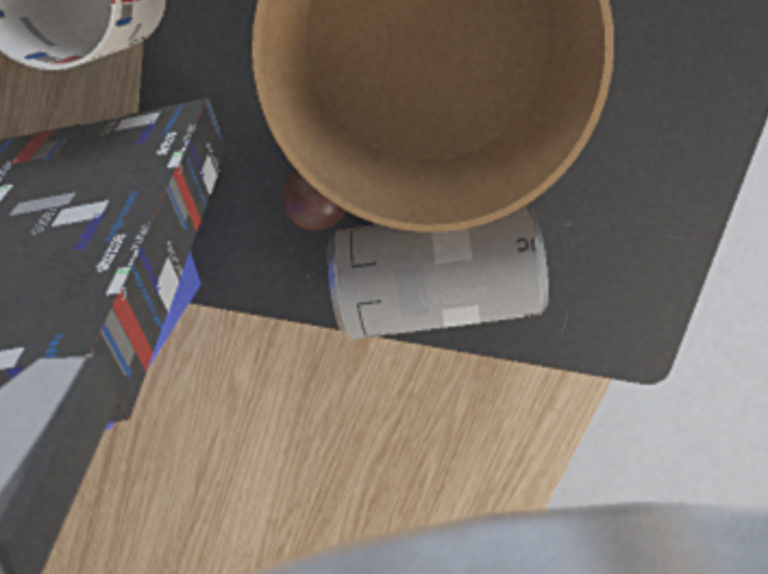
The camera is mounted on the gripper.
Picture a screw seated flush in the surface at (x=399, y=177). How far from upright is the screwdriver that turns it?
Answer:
82 deg
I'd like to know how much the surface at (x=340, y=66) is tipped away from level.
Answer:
0 deg
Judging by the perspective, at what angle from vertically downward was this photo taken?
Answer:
24 deg
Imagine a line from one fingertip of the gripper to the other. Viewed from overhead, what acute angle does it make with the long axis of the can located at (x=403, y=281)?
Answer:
7 deg
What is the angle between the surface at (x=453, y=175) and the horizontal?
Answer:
81 deg
